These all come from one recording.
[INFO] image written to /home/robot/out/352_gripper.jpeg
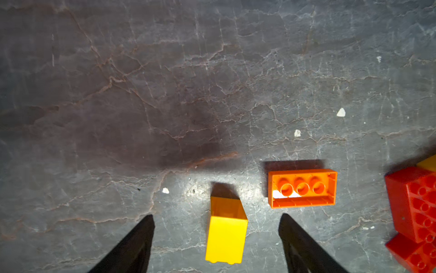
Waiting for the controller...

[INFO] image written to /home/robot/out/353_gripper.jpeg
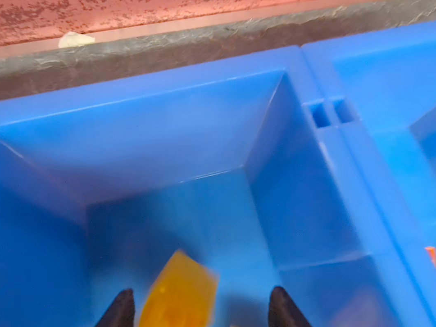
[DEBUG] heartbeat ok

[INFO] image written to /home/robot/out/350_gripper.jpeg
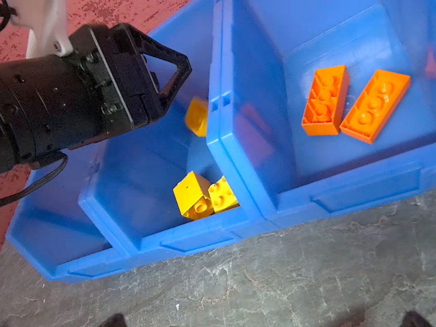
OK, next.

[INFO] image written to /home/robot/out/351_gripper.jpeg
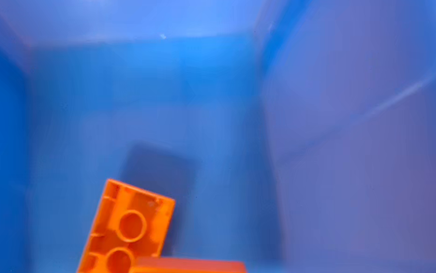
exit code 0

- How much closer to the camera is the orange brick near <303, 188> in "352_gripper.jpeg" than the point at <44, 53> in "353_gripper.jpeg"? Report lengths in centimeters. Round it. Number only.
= 10
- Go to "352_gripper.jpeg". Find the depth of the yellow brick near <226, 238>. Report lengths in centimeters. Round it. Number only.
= 13
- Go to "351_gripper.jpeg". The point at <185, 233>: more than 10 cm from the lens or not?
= Yes
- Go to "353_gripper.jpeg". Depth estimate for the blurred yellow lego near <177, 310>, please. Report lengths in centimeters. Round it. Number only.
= 14
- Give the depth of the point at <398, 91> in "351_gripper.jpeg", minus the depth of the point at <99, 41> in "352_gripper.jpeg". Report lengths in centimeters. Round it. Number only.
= -6
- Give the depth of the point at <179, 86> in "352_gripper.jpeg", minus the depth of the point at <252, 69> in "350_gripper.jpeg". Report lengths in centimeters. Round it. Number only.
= -11
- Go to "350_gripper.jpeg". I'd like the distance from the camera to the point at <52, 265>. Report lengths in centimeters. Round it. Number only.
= 37
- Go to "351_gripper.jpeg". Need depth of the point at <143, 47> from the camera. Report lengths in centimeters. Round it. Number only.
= 17
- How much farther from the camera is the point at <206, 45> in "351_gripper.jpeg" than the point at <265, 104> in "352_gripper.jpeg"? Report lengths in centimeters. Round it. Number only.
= 3
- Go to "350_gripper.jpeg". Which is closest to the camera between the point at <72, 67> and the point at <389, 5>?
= point at <72, 67>
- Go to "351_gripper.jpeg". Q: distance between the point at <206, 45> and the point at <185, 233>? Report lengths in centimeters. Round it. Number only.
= 10
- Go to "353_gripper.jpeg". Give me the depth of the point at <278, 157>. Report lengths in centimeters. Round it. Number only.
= 16
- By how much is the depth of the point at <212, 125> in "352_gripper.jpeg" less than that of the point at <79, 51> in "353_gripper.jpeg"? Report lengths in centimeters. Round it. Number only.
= 10
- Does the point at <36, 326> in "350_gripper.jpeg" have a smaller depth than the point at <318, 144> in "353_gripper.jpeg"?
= No
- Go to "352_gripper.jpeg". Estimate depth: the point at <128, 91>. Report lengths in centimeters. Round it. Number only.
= 14
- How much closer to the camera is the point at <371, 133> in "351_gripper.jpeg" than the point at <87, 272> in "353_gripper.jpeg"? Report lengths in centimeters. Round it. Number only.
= 10
